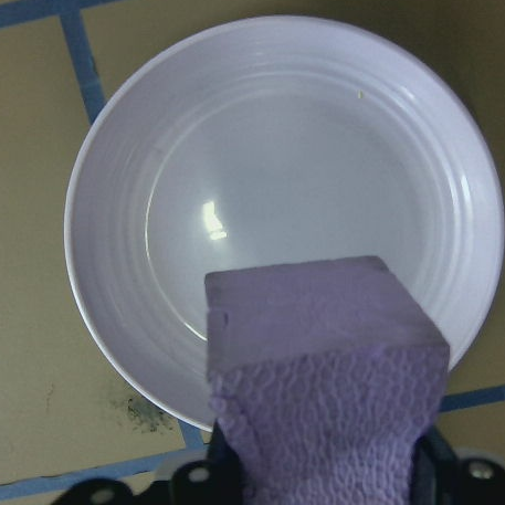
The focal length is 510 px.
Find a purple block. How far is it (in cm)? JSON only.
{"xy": [329, 361], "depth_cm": 11.6}
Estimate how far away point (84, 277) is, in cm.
23.7
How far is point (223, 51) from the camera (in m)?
0.219
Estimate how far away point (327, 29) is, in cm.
21.3
